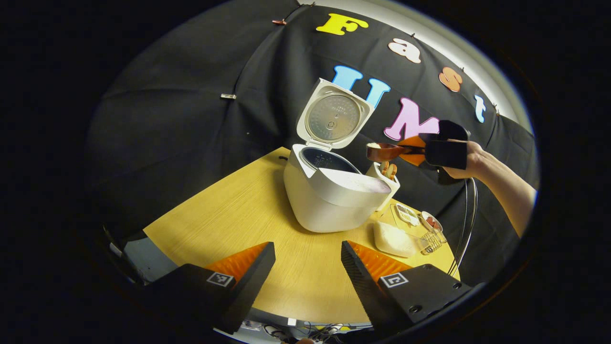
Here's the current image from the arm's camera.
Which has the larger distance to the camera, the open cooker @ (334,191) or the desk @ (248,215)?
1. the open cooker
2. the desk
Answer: 2.
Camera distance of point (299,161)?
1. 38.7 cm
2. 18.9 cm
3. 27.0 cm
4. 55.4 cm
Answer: 1.
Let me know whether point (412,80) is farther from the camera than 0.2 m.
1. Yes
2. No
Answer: 1.
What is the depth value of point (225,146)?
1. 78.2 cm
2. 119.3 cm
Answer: 1.
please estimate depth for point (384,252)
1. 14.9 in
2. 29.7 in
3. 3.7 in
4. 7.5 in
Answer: 1.
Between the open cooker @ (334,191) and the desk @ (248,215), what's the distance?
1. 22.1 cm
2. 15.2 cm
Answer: 1.
